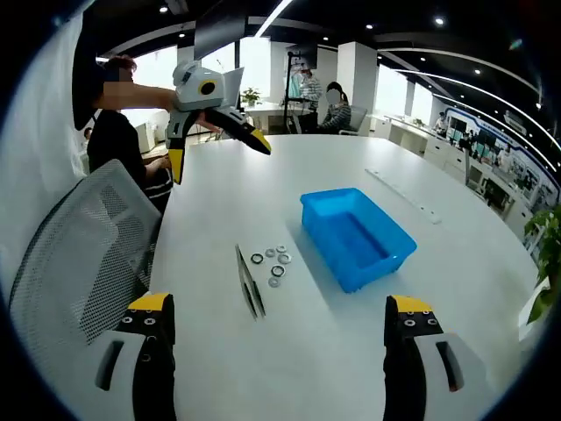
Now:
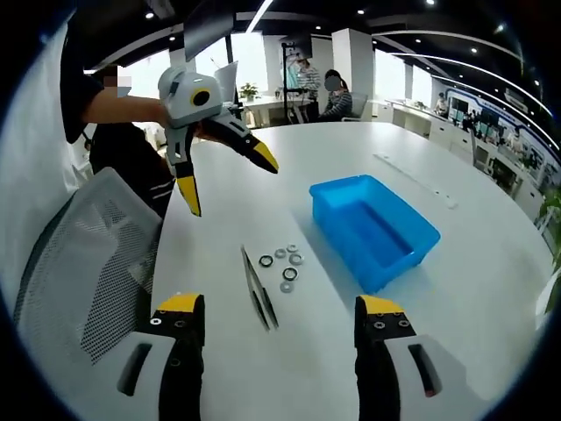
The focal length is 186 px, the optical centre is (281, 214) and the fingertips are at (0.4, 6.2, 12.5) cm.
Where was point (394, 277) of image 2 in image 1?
[370, 280]
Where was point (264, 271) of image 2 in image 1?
[255, 267]
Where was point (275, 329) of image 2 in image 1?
[262, 318]
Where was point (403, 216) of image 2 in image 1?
[384, 227]
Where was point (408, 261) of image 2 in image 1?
[384, 267]
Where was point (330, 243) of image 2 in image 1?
[315, 247]
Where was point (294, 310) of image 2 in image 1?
[281, 303]
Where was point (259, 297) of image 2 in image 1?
[249, 289]
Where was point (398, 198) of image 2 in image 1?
[381, 211]
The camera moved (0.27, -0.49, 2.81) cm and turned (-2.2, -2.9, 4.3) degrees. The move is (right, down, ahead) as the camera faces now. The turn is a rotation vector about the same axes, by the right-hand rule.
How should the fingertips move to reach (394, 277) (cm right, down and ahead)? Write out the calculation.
Match in image 1: (370, 280)
Lens distortion: too large to triangulate
Depth by eye ≈ 17.7 cm
Right of the camera ≈ 13.0 cm
Down from the camera ≈ 7.3 cm
From the fingertips = (right, down, depth) − fingertips = (13.0, 7.3, 17.7) − (0.4, 6.2, 12.5) = (12.6, 1.1, 5.2) cm
Between the fingers? no
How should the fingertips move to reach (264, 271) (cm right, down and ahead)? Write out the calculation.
Match in image 1: (255, 267)
Lens distortion: small
With the camera's turn undone = (255, 267) rotated by (2.2, 2.9, -4.3) degrees = (268, 261)
Shift in y = 261 − 271 = -10 px
Pixels from centre = 261 − 214 = 47 px
Depth = (focal length × move down − pixels from centre × move ahead) ÷ shift = (186 × (-0.49) − 47 × 2.81) ÷ (-10) = (-91.14 − 132.07) ÷ (-10) = -223.21 ÷ (-10) = 22.3 cm
Right of the camera ≈ -2.2 cm
Down from the camera ≈ 7.1 cm
From the fingertips = (right, down, depth) − fingertips = (-2.2, 7.1, 22.3) − (0.4, 6.2, 12.5) = (-2.6, 0.9, 9.8) cm
Between the fingers? no
